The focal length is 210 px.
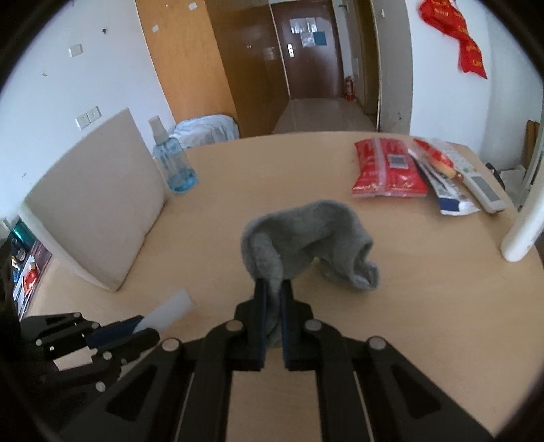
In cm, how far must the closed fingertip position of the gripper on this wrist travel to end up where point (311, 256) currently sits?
4.1

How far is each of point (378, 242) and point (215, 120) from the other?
150.2 centimetres

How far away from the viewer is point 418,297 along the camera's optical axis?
0.132 meters

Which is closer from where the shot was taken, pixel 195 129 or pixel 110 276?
pixel 110 276

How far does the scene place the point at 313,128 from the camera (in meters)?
2.151

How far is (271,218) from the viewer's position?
0.382 feet

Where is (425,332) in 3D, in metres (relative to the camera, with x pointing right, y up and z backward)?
(0.115, -0.076, -0.112)

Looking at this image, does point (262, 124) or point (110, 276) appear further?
point (262, 124)

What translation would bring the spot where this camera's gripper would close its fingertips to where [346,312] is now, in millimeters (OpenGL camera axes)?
(54, -24, -12)

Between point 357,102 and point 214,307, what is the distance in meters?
3.679

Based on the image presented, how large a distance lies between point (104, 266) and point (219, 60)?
5.013 feet

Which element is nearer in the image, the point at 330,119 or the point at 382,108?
the point at 382,108

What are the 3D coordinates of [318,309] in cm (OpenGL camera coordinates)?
(3.5, -5.9, -14.8)

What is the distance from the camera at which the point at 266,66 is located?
194.6 centimetres

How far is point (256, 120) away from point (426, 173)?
6.252 feet

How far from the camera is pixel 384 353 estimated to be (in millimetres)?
58

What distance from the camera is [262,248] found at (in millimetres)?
113

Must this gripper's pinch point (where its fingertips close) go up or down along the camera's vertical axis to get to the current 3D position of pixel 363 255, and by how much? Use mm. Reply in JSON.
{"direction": "up", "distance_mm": 20}

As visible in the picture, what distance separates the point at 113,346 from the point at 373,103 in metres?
2.974

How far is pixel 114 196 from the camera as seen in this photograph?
0.189 metres

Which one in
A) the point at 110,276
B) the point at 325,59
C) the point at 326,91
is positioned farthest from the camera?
the point at 326,91

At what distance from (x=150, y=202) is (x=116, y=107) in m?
1.312

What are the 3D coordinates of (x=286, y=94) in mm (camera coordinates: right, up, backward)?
(238, 2325, -2995)

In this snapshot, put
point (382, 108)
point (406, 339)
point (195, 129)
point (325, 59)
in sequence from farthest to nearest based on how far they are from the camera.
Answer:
1. point (325, 59)
2. point (382, 108)
3. point (195, 129)
4. point (406, 339)

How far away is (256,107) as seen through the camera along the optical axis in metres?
1.770

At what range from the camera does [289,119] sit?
2492 mm

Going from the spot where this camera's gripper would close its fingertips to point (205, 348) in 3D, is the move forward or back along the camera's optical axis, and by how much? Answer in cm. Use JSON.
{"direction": "back", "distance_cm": 6.4}
